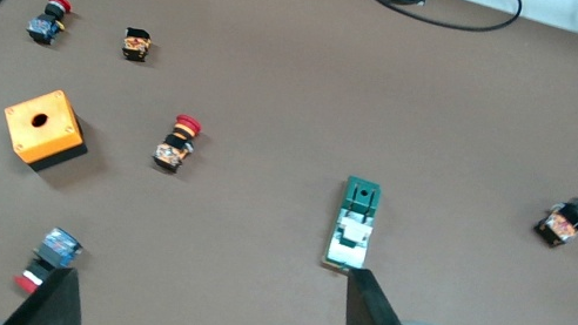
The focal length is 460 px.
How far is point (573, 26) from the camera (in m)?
0.80
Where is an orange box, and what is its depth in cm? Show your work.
Location: (42, 123)
Opposite edges: (33, 99), (56, 163)
Apparent span = √((56 - 33)² + (163 - 99)²) = 68 px
True span ≈ 9.2 cm
Distance from the camera = focal length · true span / apparent span = 460 · 9.2 / 68 = 62.2 cm
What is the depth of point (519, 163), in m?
0.65
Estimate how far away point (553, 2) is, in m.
0.82
